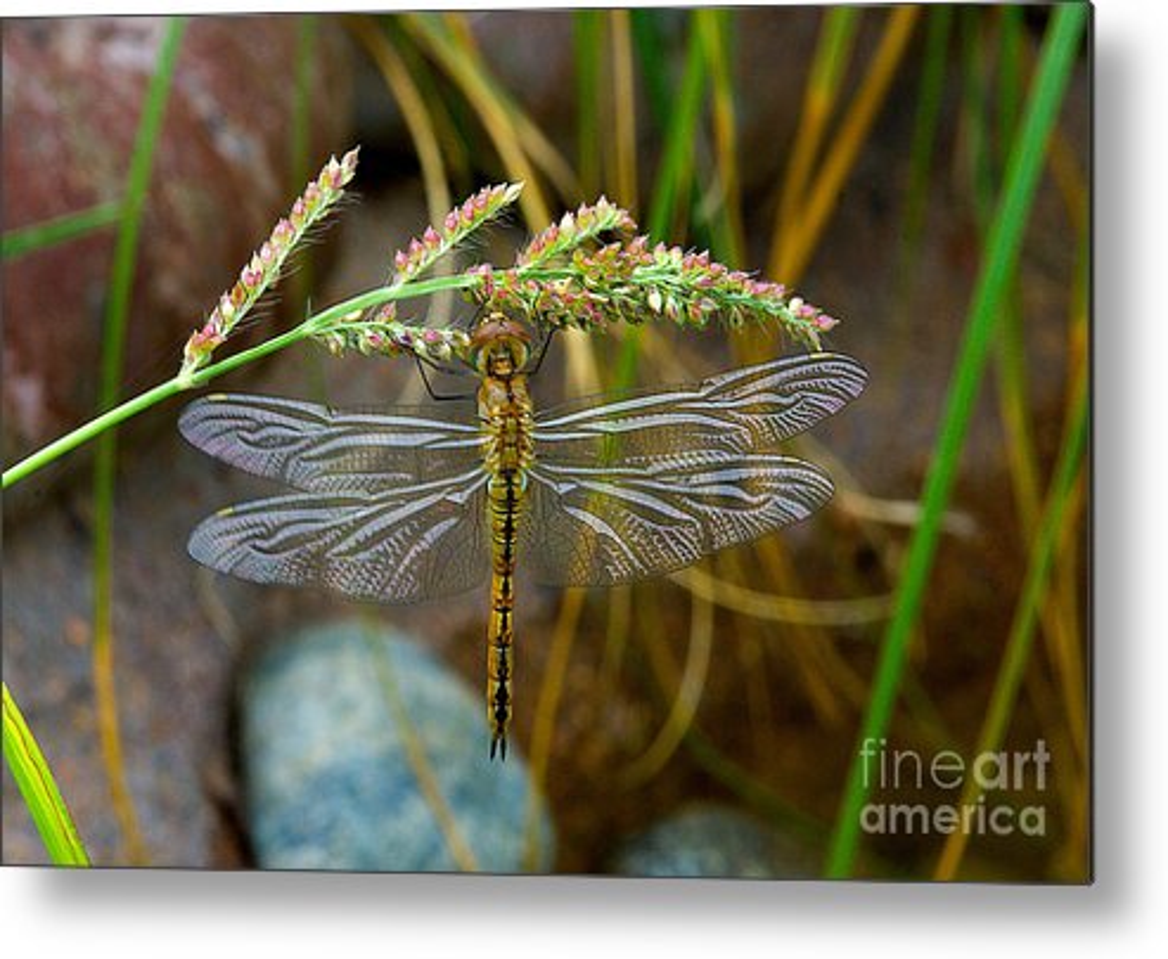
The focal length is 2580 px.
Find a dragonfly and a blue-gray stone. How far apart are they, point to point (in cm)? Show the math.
Dragonfly: pixel (512, 484), depth: about 29.4 cm
Blue-gray stone: pixel (368, 763), depth: about 31.4 cm
Offset across the image: about 3.8 cm
Depth offset = 31.4 - 29.4 = 2.0 cm
Straight-line distance = sqrt(offset across the image^2 + depth offset^2) = sqrt(3.8^2 + 2.0^2) = 4.3 cm
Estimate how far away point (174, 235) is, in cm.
31.3
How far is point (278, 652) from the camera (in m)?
0.311
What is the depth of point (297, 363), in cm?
30.8
